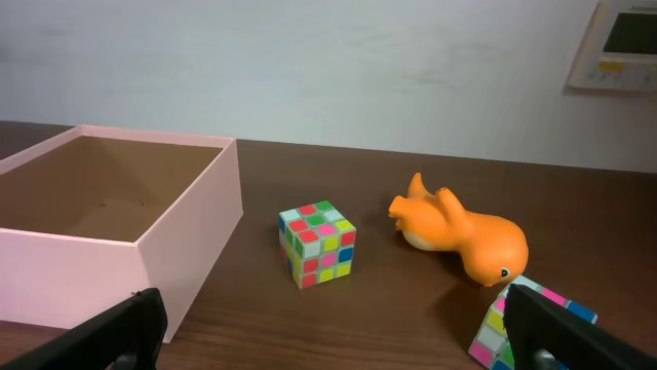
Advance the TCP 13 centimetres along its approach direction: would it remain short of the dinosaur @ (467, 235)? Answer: Yes
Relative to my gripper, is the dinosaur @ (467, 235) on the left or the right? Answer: right
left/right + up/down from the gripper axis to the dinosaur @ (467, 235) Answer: 13.7 centimetres to the right; 10.9 centimetres down
